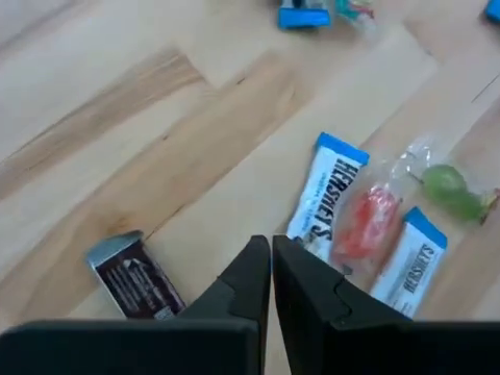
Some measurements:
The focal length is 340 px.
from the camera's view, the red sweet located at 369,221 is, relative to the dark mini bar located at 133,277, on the right.
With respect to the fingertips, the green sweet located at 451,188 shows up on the right side of the frame.
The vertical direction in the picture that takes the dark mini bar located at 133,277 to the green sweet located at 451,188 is up.
